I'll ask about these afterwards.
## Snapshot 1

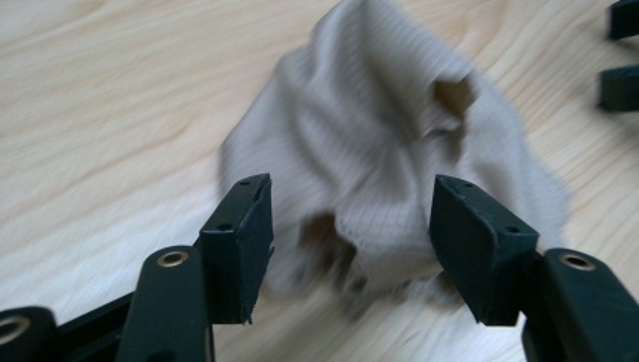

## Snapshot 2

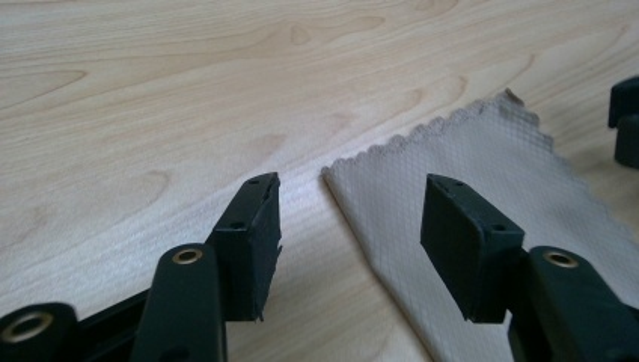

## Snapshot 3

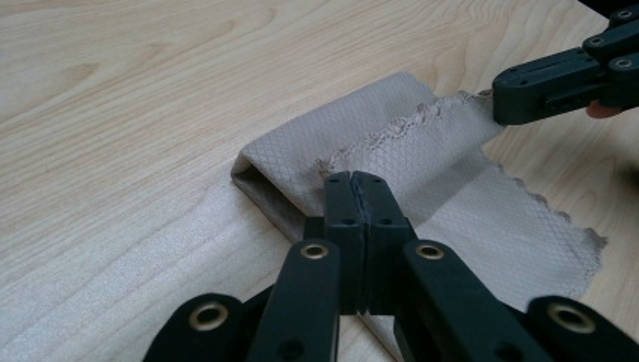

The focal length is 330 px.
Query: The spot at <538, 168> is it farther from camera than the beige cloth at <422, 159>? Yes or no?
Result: yes
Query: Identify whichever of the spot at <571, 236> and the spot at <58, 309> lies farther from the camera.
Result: the spot at <571, 236>
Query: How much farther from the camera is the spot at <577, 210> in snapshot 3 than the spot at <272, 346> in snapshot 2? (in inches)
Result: 3.0 inches
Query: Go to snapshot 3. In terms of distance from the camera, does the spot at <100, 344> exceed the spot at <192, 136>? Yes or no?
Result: no
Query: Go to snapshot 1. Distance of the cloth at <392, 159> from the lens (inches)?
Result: roughly 4.4 inches
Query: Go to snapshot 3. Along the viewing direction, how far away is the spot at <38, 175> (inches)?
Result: roughly 5.0 inches
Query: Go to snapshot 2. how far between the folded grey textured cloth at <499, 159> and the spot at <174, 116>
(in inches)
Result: roughly 6.3 inches
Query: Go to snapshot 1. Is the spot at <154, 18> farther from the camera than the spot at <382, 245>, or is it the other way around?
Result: the spot at <154, 18>
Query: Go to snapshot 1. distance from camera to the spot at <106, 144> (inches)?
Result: roughly 5.0 inches
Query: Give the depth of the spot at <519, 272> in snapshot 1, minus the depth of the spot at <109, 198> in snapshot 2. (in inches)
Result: -2.2 inches
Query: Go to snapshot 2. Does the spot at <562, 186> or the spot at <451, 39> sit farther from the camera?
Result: the spot at <451, 39>
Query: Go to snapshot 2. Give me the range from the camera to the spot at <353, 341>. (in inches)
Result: roughly 4.6 inches
